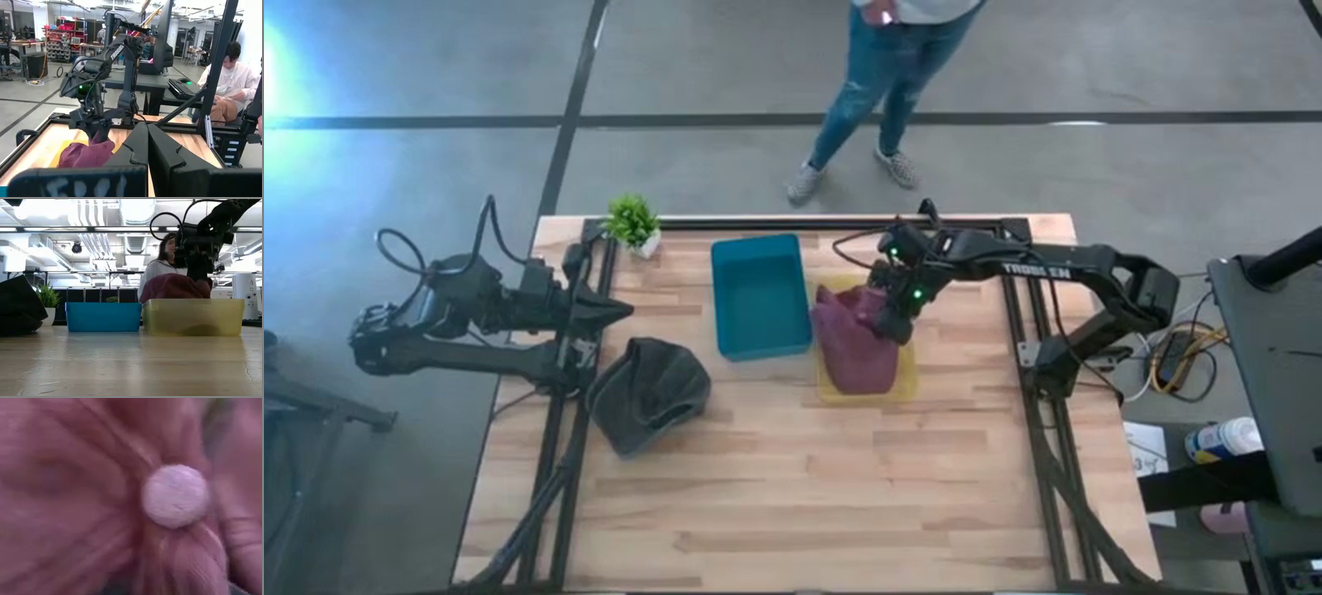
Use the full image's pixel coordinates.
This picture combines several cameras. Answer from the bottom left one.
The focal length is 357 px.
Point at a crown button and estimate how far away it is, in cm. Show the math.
Location: (174, 494)
Opposite edges: (142, 502), (207, 489)
Size in pixels = √((207 − 142)² + (502 − 489)²) = 66 px
True size ≈ 1.6 cm
Depth = focal length × true size ÷ size in pixels = 357 × 1.6 ÷ 66 = 8.7 cm
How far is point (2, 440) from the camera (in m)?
0.092
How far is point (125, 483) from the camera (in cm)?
9.5
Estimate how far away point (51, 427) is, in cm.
9.3
